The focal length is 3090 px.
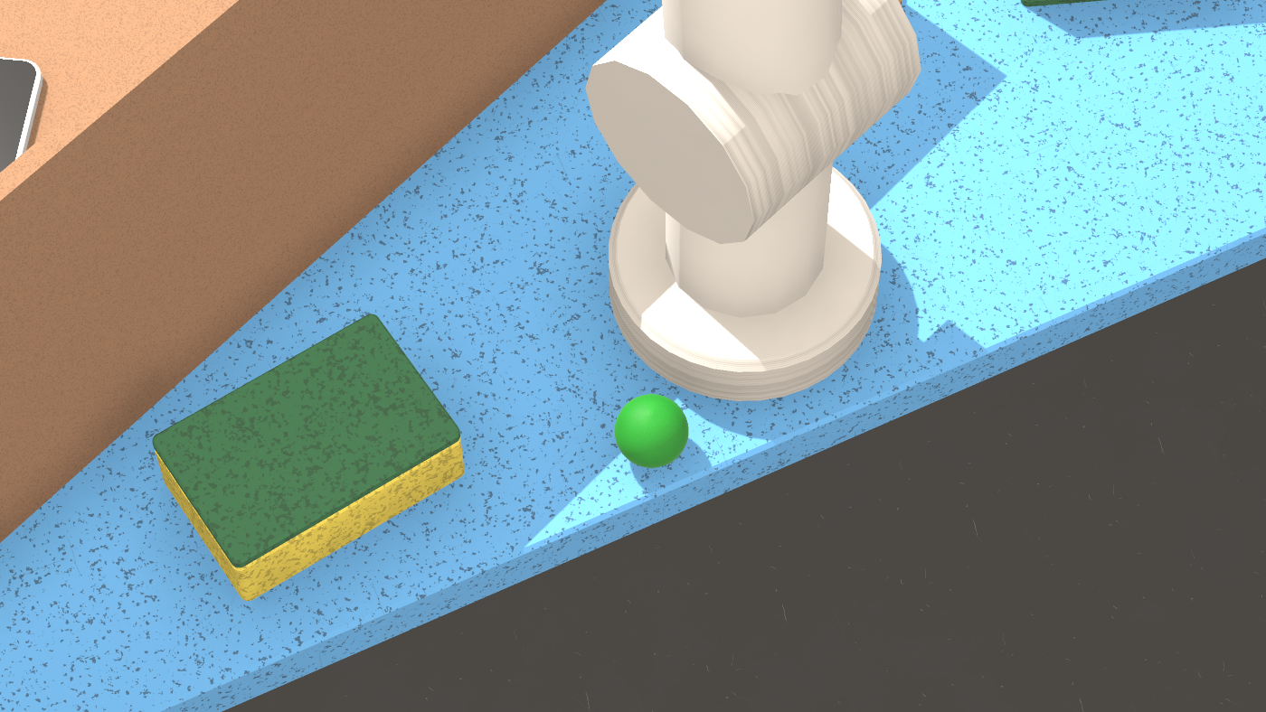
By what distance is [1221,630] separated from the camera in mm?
2352

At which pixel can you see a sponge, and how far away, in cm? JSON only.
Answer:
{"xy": [309, 456], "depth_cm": 134.0}

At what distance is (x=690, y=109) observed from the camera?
3.998ft

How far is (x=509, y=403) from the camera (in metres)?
1.398

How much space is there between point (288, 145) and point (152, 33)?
0.598 feet

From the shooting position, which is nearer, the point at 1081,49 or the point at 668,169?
the point at 668,169

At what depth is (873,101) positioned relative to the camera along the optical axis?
126.5cm

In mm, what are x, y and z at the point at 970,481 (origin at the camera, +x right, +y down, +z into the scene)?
(264, 98, 2416)

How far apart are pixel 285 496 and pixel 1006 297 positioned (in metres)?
0.347

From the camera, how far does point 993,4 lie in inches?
59.26

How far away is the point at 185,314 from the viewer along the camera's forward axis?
4.492ft

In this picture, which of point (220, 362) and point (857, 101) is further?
point (220, 362)

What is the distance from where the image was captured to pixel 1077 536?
2392 millimetres

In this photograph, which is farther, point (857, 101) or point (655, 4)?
point (655, 4)

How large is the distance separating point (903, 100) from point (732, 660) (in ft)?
3.069

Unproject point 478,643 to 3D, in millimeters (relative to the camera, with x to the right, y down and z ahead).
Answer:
(-117, 219, 2350)

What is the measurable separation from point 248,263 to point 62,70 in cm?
17.2

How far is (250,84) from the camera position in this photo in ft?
4.225
